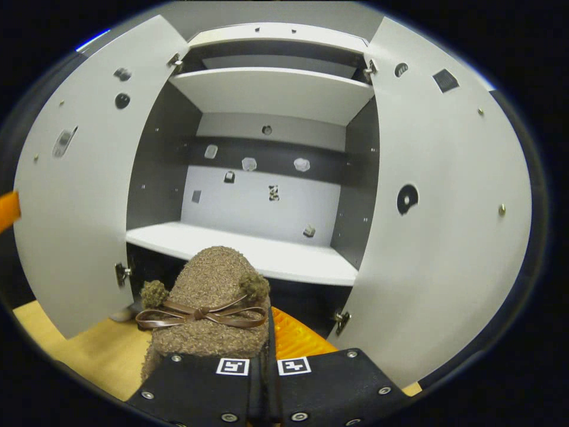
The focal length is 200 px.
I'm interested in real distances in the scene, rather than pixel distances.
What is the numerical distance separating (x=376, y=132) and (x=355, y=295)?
372mm

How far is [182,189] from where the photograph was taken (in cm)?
56.0

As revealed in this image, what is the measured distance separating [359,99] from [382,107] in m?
0.145

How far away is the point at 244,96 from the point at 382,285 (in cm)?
59.5

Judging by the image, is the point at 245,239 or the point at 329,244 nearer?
the point at 245,239

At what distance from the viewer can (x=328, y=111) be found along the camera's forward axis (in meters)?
0.492

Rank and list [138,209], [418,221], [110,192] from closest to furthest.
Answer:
[418,221] < [110,192] < [138,209]

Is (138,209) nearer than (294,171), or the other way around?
(138,209)

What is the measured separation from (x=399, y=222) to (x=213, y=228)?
0.534m

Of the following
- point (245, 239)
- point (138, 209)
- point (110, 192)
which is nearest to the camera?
point (110, 192)

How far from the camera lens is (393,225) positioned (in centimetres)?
23.9

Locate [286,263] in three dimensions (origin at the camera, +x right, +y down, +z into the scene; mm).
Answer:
(6, 109, 357)

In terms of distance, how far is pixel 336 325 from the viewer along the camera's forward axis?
1.065 ft

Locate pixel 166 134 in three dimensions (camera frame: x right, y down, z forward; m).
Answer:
(-0.302, -0.242, 0.389)

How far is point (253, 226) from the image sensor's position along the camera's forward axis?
0.599 meters

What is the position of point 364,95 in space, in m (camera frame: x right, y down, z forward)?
(0.210, -0.325, 0.350)

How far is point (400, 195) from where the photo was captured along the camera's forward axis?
232 millimetres

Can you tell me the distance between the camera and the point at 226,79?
33.9 centimetres

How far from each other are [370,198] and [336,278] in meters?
0.193

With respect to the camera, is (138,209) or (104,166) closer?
(104,166)

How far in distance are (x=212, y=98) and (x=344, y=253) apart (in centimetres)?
62.9

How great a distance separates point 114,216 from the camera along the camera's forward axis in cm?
25.9

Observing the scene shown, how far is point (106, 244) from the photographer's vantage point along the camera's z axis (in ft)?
0.779
